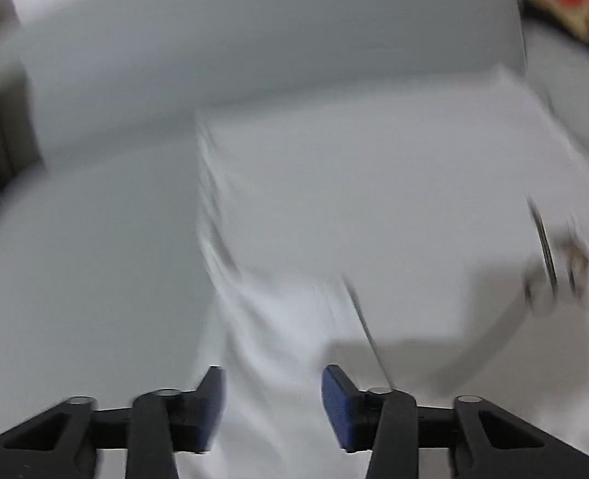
Query: Find which of the spot at (x=8, y=235) and the spot at (x=344, y=265) lies farther from the camera.
Result: spot at (x=8, y=235)
Query: How far is the spot at (x=568, y=306) away from the spot at (x=98, y=398), in inches? A rough figure will do. Digits only.
Result: 14
Query: Range to the spot at (x=74, y=220), in inches? A rough figure will do. Digits only.
Result: 18
Query: Which of the spot at (x=568, y=306) and the spot at (x=118, y=192) is at the greater distance from the camera?
Result: spot at (x=118, y=192)
Query: Please report the distance between the lens and the spot at (x=209, y=343). In inches, please. A rough figure will do. Digits only.
Result: 11
Query: So how far away from us is the spot at (x=98, y=398) in this picture, in inches? A rough figure will do. Digits only.
Result: 10
